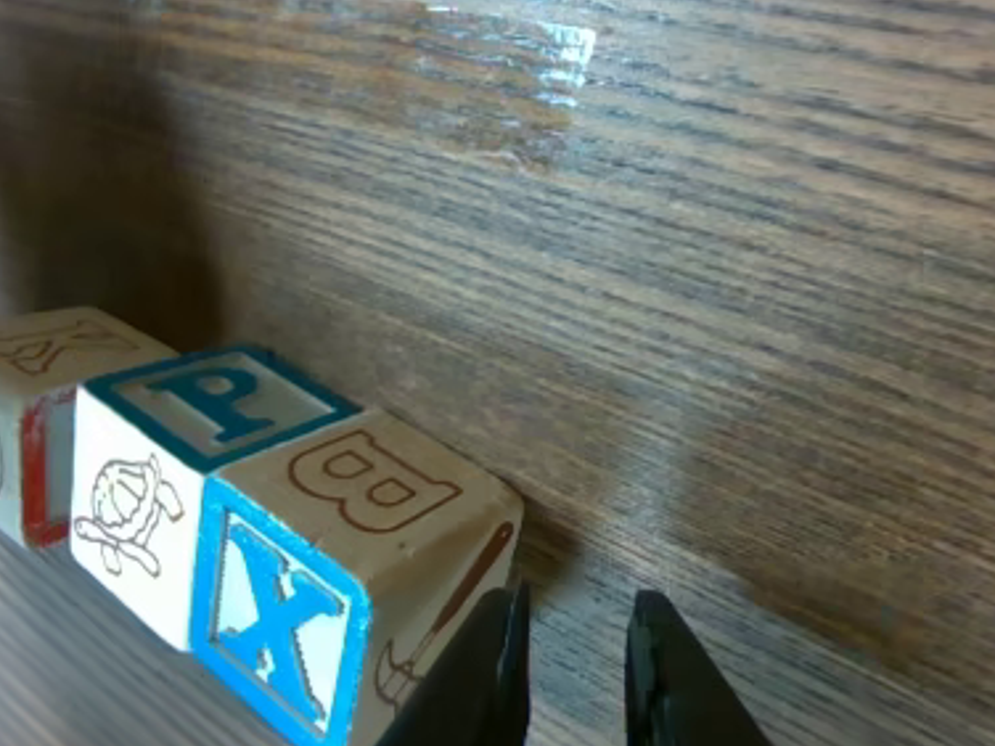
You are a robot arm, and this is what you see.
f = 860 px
Gripper pointing at the pale wooden cube at x=6, y=371 with under 50 millimetres of offset from its axis? Write 1 for yes and 0 for no. -> 0
Aligning with the turtle cube at x=194, y=414. Lateral correction? Vertical correction? Use a full sentence. -> Getting the TCP in line with the turtle cube at x=194, y=414 takes 53 millimetres to the left and 9 millimetres up.
Distance from the jaw tips to the turtle cube at x=194, y=414 along the approach axis? Use a full sentence. -> Counting only the direction the gripper points, the turtle cube at x=194, y=414 is ahead of the jaw tips by 31 millimetres.
Determine the axial distance between the fingertips and the pale wooden cube at x=6, y=371. Use a full sentence. -> The forward offset of the pale wooden cube at x=6, y=371 from the gripper's fingertips along the gripper's pointing direction is 50 millimetres.
